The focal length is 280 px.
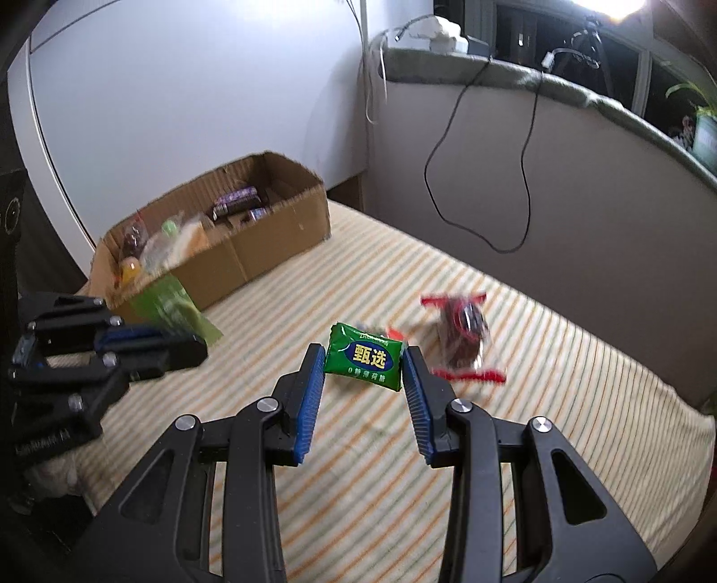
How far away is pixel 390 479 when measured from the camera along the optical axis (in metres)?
0.136

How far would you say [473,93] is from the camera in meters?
0.370

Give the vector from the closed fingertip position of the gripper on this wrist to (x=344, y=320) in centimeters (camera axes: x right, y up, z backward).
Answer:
(-1.4, 0.7, -8.7)

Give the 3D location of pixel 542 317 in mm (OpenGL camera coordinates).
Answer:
(160, -30, -204)

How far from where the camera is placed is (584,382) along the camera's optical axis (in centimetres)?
15.6

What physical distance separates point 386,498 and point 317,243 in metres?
0.233

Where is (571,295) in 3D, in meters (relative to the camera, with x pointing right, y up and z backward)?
(0.446, -0.026, -0.459)

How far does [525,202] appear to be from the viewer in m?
0.437

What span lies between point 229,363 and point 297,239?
0.129 m

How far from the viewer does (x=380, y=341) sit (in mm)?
121

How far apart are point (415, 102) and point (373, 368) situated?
53.2cm

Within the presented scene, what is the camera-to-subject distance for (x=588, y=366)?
0.164 metres

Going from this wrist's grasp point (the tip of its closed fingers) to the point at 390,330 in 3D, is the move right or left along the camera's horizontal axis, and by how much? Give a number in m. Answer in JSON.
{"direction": "right", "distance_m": 0.020}

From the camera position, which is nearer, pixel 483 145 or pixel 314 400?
pixel 314 400

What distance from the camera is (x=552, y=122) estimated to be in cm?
30.8

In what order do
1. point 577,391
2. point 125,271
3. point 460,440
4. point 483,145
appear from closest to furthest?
point 460,440 → point 577,391 → point 125,271 → point 483,145

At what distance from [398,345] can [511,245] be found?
1.652 ft

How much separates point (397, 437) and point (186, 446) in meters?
0.136

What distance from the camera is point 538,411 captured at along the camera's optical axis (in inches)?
5.97

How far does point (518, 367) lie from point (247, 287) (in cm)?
24.3

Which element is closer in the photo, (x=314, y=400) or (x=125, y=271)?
(x=314, y=400)

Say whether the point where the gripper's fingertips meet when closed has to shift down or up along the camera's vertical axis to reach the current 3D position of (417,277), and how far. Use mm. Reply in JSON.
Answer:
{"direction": "up", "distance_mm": 42}

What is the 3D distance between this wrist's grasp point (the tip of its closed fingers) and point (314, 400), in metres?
0.045

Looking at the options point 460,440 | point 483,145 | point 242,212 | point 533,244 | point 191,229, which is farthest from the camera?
point 533,244

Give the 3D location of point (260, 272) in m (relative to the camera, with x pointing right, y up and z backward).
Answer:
(-0.094, 0.010, -0.247)

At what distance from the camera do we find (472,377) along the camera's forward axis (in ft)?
0.540

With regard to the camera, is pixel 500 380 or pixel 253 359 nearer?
pixel 500 380
